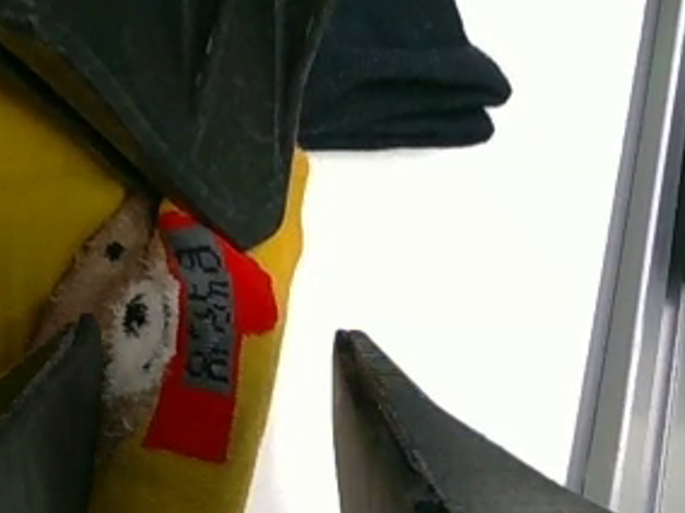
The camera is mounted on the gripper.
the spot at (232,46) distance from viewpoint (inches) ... 5.2
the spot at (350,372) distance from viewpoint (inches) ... 4.9
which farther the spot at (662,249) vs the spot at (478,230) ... spot at (662,249)
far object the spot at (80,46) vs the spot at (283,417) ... spot at (283,417)
